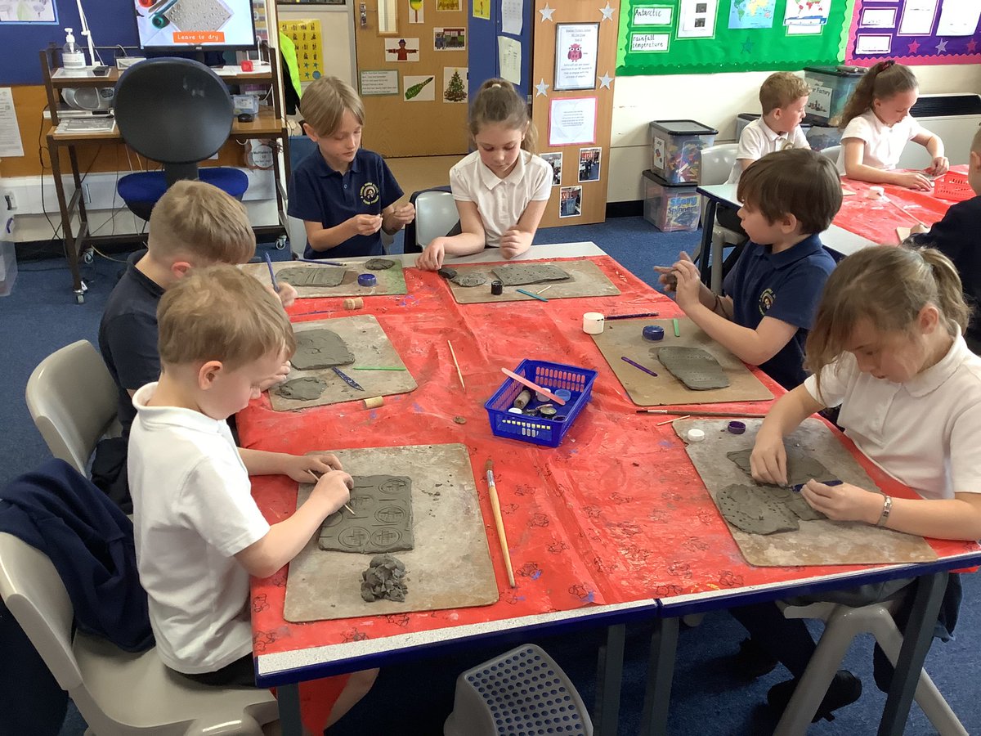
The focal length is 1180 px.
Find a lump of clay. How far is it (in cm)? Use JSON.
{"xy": [754, 510], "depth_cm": 192.9}
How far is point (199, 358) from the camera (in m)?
1.795
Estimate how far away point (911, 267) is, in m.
1.941
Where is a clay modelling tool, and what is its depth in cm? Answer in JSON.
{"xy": [499, 521], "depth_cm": 189.7}
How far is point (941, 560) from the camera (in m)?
1.845
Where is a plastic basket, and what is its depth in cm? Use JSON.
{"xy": [539, 423], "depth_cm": 209.5}
